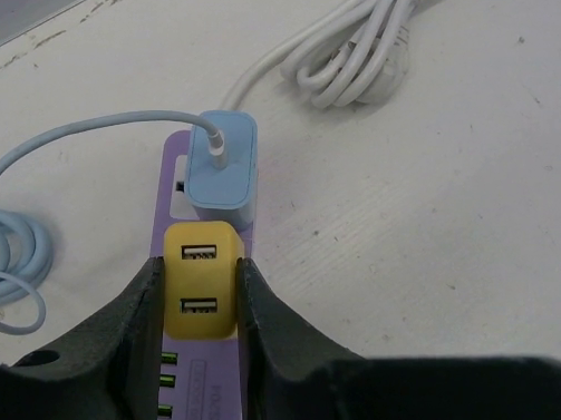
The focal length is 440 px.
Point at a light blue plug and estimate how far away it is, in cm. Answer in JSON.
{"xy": [223, 195], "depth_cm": 17.0}
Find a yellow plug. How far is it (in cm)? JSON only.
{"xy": [203, 252], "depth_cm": 14.6}
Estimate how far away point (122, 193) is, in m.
0.249
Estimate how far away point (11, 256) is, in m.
0.238
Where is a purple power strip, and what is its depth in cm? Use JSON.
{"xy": [205, 401], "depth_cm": 18.5}
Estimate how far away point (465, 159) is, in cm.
24.2
